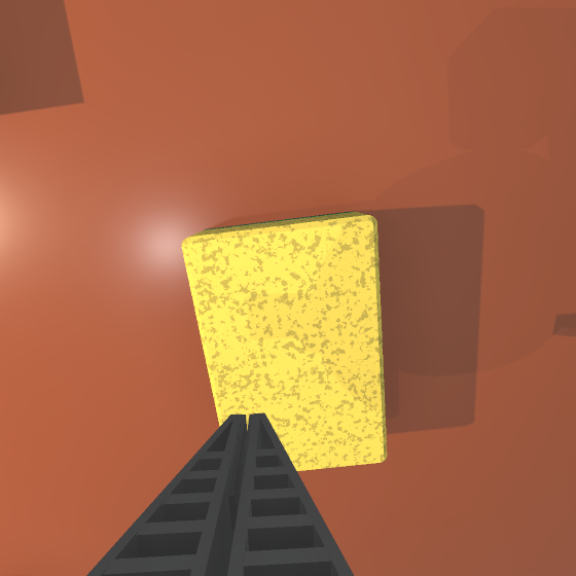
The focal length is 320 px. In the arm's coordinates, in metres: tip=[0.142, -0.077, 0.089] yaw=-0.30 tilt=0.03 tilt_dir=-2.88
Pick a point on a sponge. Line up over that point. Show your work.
Sponge: pixel (296, 331)
Spot straight below the gripper: (260, 350)
Error right in the picture ~ 0.014 m
Error up in the picture ~ 0.008 m
Picture right, in the arm's axes = (cos(yaw), sin(yaw)) = (cos(-0.30), sin(-0.30)) = (0.955, -0.296)
Picture up, in the arm's axes = (-sin(yaw), cos(yaw)) = (0.296, 0.955)
Move = error right * picture right + error up * picture up = 0.014 * (0.955, -0.296) + 0.008 * (0.296, 0.955) = (0.016, 0.003) m
Target = tip + move = (0.142, -0.077) + (0.016, 0.003) = (0.158, -0.074) m
Distance to move = sqrt(0.016**2 + 0.003**2) = 0.016 m
Lined up before the move (within 0.02 m)? 0.016 < 0.02, so yes
